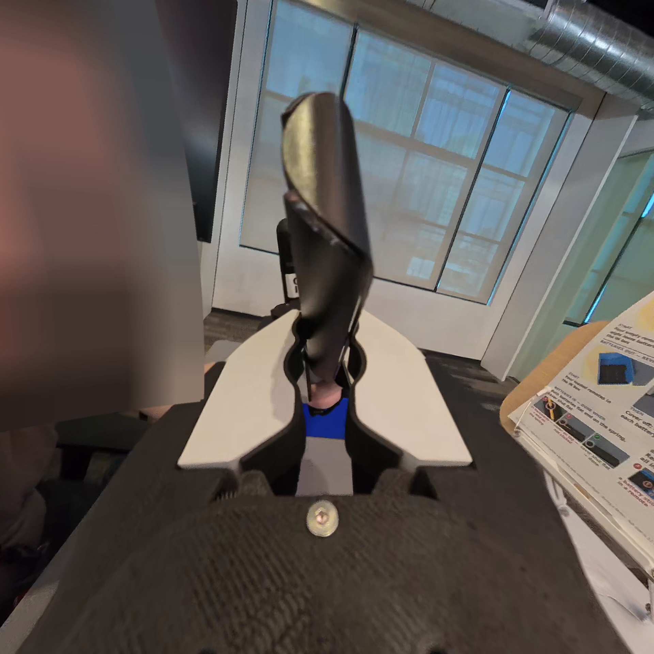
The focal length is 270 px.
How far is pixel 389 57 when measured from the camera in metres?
2.465

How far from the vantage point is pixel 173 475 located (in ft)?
0.200

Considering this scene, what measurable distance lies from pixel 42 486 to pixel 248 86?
3043 millimetres

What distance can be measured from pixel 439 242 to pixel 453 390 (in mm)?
3386

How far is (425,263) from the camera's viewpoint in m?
3.150

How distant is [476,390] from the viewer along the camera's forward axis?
2.758 meters

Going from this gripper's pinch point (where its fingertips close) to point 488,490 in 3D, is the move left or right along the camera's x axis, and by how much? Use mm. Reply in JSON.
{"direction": "right", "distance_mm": 35}

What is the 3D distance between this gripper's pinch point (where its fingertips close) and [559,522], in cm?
11.2

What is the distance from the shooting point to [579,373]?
423 millimetres

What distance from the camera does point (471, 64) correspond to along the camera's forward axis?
8.259 feet

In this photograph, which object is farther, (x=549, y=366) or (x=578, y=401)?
(x=549, y=366)

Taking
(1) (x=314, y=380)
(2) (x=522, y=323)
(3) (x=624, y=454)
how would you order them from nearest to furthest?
(1) (x=314, y=380) < (3) (x=624, y=454) < (2) (x=522, y=323)

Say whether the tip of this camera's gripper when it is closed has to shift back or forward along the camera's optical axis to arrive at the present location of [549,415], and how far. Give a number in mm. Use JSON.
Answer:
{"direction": "forward", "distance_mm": 282}

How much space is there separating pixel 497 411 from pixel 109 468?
8.897 feet

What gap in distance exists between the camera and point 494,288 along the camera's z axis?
3286 mm

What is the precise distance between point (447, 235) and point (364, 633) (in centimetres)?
347.7

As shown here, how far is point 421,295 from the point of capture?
125.53 inches

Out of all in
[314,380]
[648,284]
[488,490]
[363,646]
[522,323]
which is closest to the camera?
[363,646]

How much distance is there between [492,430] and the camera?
0.071 metres

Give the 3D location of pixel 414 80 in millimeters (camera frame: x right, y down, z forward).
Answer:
(808, -2286, 2549)

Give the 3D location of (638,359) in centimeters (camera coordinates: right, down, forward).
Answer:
(42.2, 4.4, 37.3)

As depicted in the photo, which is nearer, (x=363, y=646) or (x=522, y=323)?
(x=363, y=646)

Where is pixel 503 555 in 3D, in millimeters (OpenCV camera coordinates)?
(29, 38, 45)

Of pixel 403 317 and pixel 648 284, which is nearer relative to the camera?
pixel 403 317

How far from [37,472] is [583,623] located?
465 mm

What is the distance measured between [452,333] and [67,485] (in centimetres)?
353.5

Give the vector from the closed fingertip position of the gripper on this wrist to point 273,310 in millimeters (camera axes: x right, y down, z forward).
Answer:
(-52, -10, 128)
